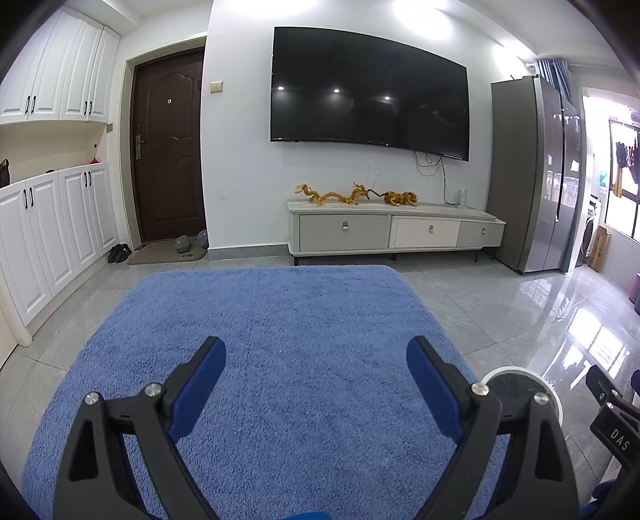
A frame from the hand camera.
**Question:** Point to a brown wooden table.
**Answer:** brown wooden table not visible

